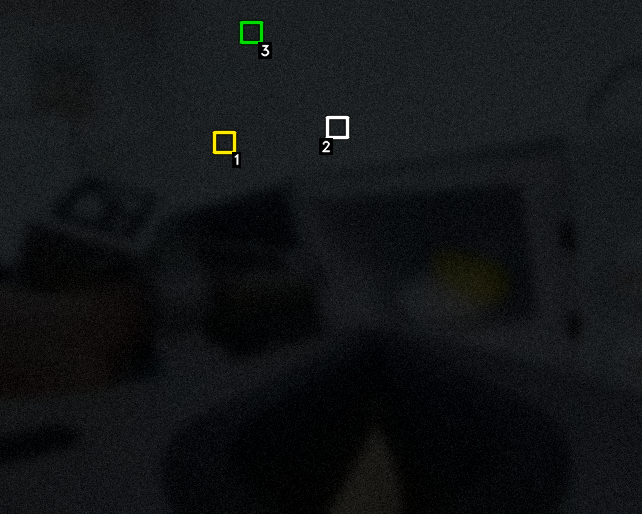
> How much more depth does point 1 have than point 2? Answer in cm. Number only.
58.9
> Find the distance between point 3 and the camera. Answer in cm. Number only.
118.2
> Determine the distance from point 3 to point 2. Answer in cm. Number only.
62.8
